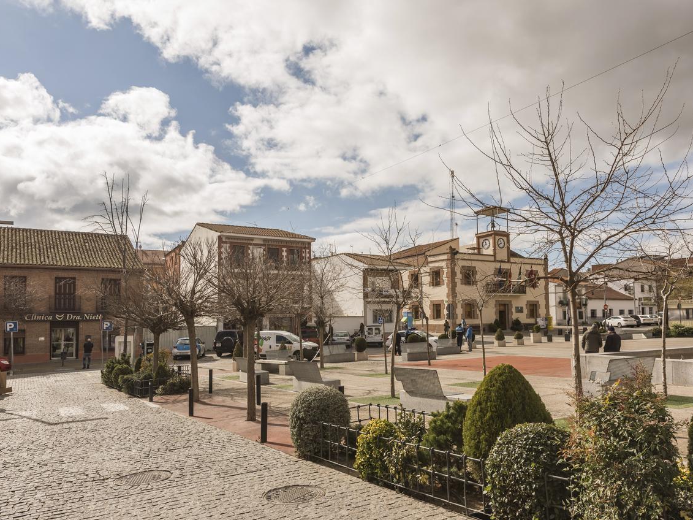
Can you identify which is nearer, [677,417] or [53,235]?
[677,417]

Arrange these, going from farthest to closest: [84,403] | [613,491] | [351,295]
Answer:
[351,295] → [84,403] → [613,491]

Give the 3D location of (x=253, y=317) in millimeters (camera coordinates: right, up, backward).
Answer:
(-2028, -1274, -11378)

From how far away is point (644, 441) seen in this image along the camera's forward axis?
3.64m

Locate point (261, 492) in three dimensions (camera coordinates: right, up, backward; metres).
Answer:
(-1.05, -2.87, -6.42)

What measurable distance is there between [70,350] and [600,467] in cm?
3911

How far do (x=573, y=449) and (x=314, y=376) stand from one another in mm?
8501

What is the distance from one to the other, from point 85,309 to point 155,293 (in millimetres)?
23368

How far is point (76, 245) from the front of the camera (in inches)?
1557

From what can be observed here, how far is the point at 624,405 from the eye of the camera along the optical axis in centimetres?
384

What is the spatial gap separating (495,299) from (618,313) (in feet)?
132

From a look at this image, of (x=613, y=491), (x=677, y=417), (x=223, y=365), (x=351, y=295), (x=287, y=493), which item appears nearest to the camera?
(x=613, y=491)

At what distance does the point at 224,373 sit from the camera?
22685 millimetres

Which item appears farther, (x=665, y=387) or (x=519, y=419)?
(x=665, y=387)

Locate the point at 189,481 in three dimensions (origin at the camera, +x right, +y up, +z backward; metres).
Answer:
(-2.10, -2.97, -6.96)

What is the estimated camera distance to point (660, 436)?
362 cm

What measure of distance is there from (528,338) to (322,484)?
37.3 meters

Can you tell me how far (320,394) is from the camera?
7.96 meters

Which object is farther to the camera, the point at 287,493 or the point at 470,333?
the point at 470,333

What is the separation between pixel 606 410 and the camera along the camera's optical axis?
12.8 ft

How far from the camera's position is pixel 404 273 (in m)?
46.9

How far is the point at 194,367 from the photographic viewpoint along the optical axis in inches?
555

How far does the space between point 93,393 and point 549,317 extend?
123ft
